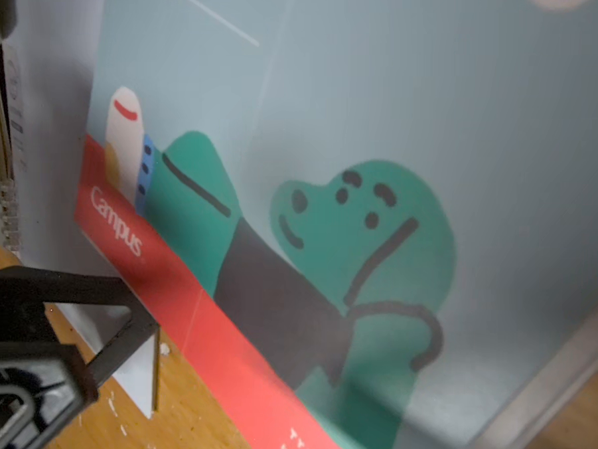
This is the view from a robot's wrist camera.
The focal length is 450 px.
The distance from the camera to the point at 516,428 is 77 millimeters.
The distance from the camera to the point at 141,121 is 141 millimeters.
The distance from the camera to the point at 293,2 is 95 millimeters.
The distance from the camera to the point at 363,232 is 92 millimeters.
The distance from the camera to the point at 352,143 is 91 millimeters.
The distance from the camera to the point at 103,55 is 153 millimeters.
